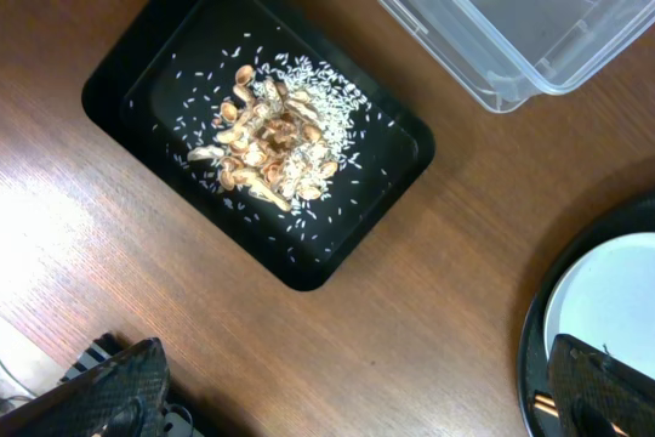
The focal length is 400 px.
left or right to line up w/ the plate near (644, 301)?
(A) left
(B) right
(B) right
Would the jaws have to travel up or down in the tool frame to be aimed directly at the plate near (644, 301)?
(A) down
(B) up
(A) down
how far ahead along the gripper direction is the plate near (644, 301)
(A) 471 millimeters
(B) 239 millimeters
(B) 239 millimeters
